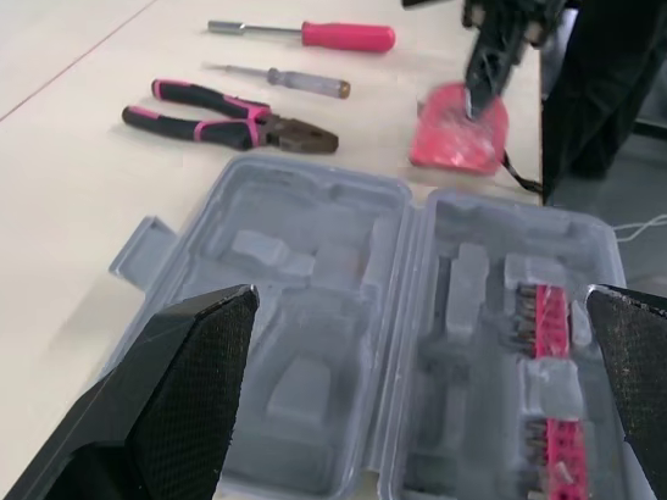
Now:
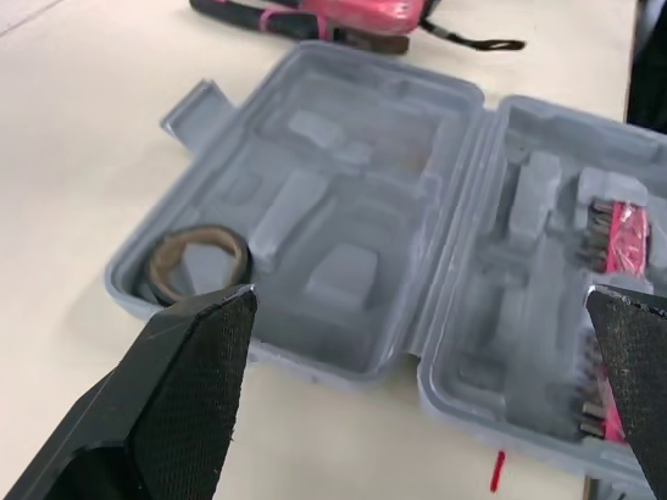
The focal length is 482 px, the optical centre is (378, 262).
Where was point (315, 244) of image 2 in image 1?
[270, 365]
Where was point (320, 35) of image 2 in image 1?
[253, 143]
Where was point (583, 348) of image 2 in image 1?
[524, 434]
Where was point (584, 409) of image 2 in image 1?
[529, 497]
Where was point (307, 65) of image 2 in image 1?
[244, 178]
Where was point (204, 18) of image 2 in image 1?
[138, 133]
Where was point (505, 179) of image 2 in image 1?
[438, 275]
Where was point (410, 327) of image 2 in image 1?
[366, 443]
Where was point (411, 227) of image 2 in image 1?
[358, 334]
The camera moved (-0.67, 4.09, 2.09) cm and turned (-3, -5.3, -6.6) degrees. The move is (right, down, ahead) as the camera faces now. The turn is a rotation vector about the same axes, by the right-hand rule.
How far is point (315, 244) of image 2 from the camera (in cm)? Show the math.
In image 1: (270, 365)
Lens distortion: small
Corrected for the turn = (270, 365) rotated by (3, 5.3, 6.6) degrees = (307, 327)
Shift in y = 327 - 244 = 83 px
Pixels from centre = 327 - 262 = 65 px
Depth = (focal length * move down - pixels from centre * move ahead) / shift = (482 * 4.09 - 65 * 2.09) / 83 = (1971.38 - 135.85) / 83 = 1835.53 / 83 = 22.1 cm
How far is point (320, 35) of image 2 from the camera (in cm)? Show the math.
In image 1: (253, 143)
Lens distortion: small
Corrected for the turn = (253, 143) rotated by (3, 5.3, 6.6) degrees = (314, 107)
Shift in y = 107 - 35 = 72 px
Pixels from centre = 107 - 262 = -155 px
Depth = (focal length * move down - pixels from centre * move ahead) / shift = (482 * 4.09 - (-155) * 2.09) / 72 = (1971.38 - (-323.95)) / 72 = 2295.33 / 72 = 31.9 cm
